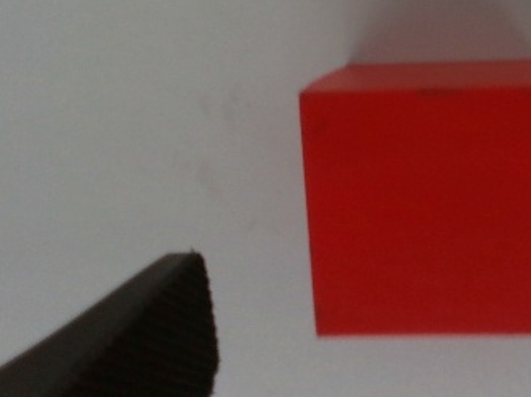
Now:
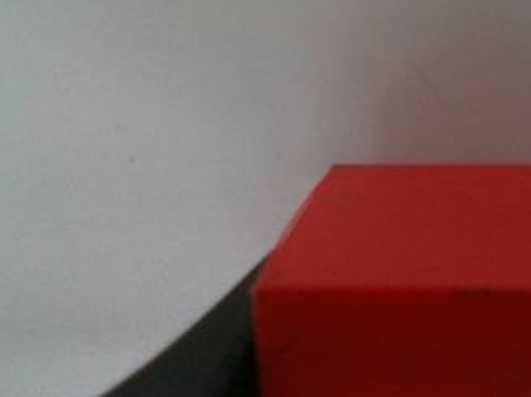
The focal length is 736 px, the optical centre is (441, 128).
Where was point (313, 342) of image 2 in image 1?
moved
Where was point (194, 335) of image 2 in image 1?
on the gripper
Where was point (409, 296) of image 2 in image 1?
moved
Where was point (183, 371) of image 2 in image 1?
on the gripper
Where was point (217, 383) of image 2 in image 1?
on the gripper
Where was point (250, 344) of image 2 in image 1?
on the gripper
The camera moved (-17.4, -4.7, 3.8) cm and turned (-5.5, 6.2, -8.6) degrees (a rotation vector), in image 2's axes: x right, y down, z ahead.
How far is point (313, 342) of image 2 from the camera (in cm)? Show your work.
Same point in image 1: it moved, so can't triangulate
Estimated depth ≈ 9.0 cm
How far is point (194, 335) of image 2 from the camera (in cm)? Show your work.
Same point in image 1: it moves with the camera, so can't triangulate
Estimated depth ≈ 9.2 cm
